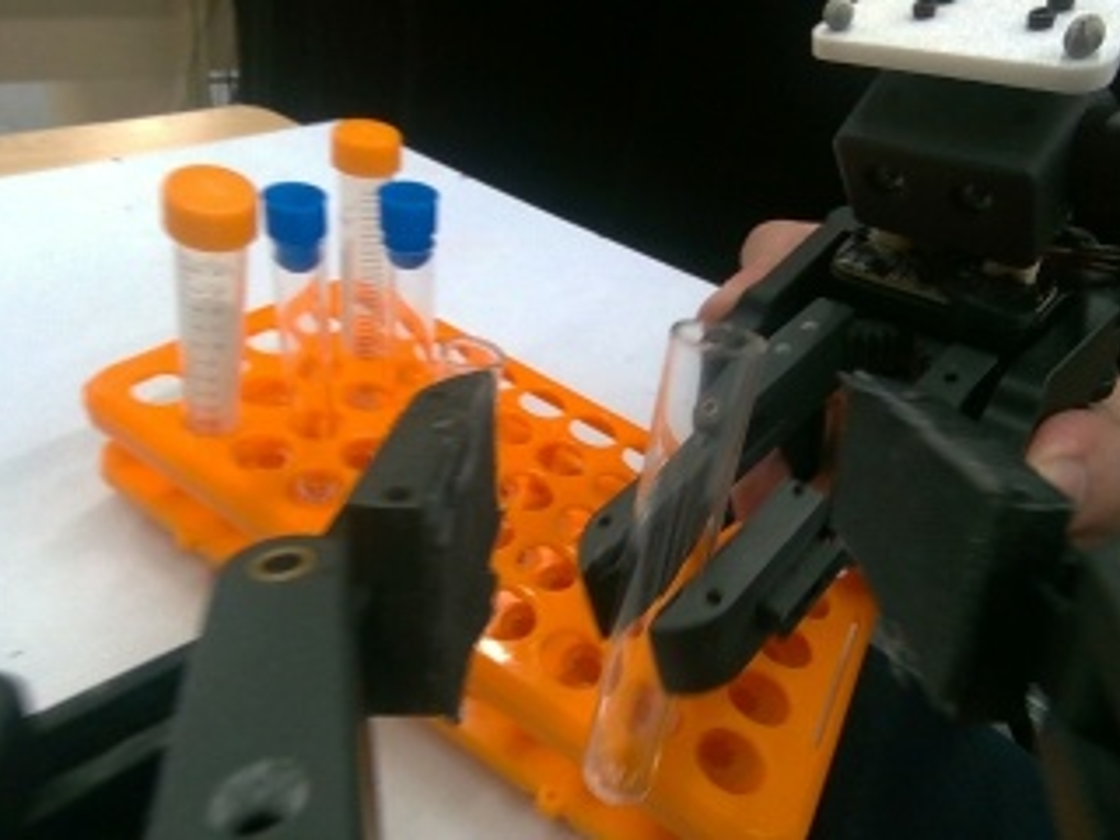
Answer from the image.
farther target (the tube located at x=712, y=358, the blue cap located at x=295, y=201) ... the blue cap
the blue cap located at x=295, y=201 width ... 1.3 centimetres
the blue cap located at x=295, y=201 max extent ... 2.1 centimetres
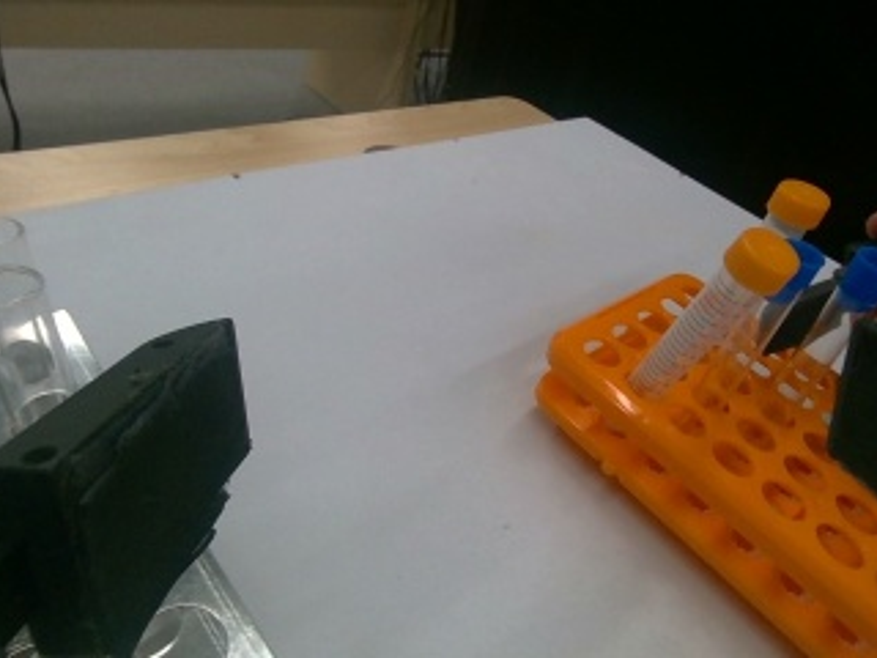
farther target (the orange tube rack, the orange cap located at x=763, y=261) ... the orange tube rack
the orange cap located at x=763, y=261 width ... 1.9 centimetres
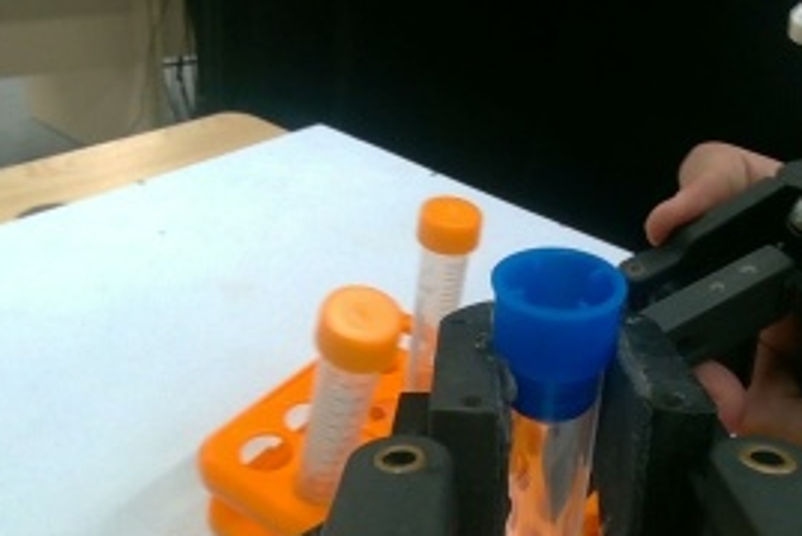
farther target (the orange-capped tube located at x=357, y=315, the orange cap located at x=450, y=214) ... the orange cap
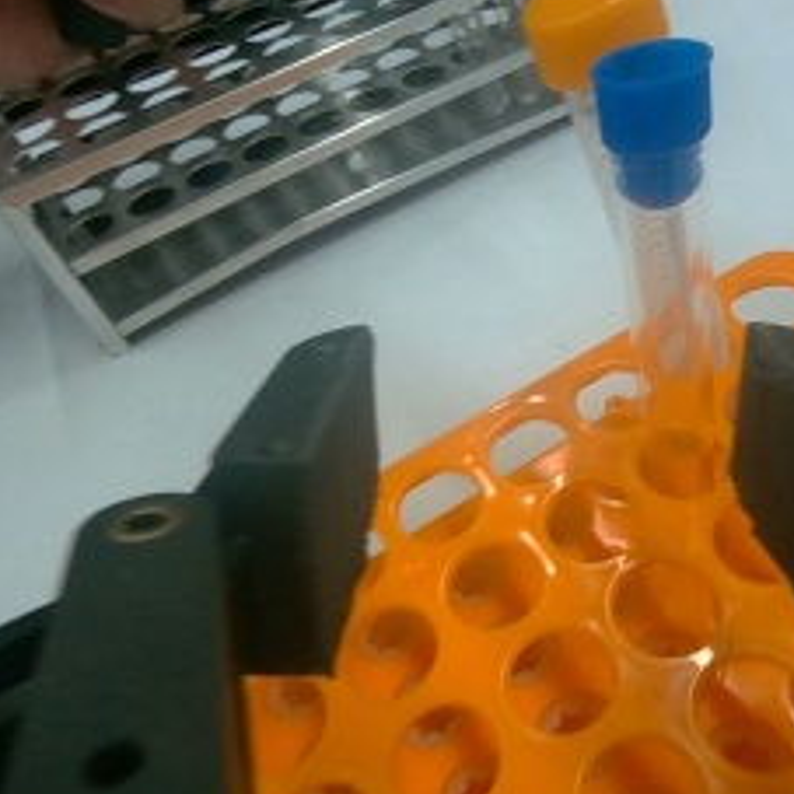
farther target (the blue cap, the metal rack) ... the metal rack
